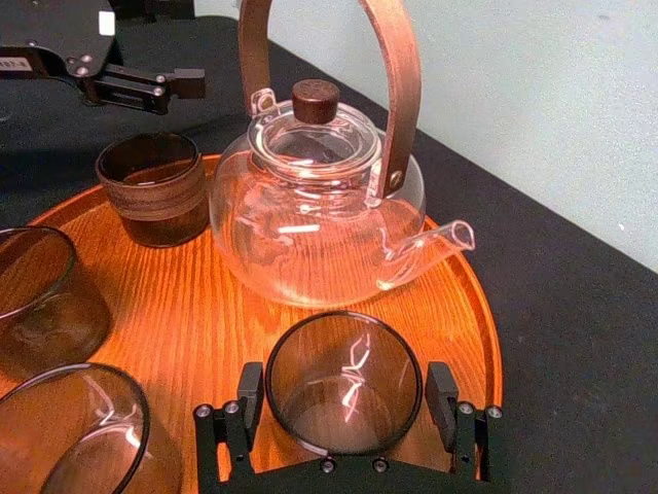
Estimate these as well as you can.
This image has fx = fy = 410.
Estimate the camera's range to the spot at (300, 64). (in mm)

577

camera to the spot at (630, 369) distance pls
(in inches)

10

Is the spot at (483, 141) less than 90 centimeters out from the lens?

Yep.

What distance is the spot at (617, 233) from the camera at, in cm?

32

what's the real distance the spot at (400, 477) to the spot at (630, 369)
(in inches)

8

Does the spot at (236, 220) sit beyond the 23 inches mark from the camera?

Nope.

